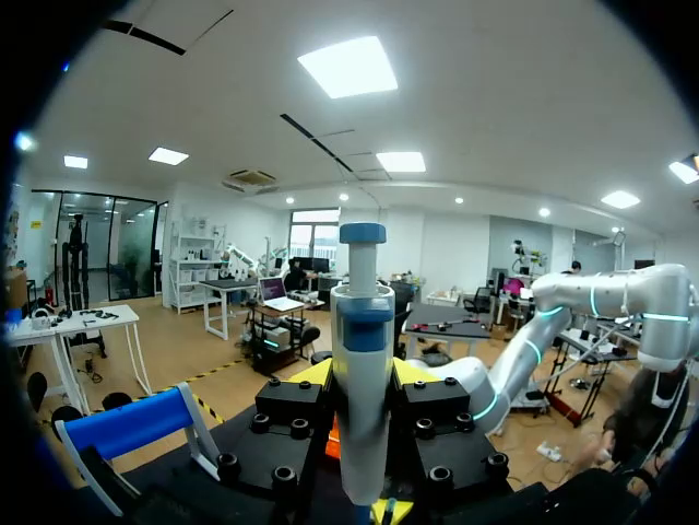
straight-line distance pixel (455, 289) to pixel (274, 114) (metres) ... 3.77
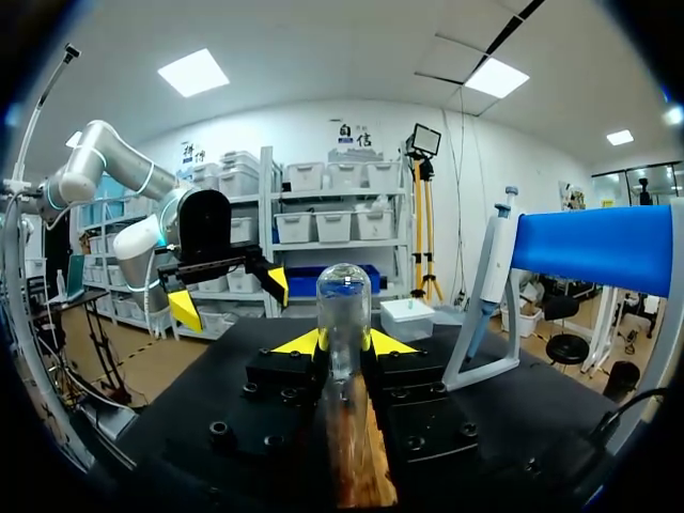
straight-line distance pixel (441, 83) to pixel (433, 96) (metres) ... 0.28
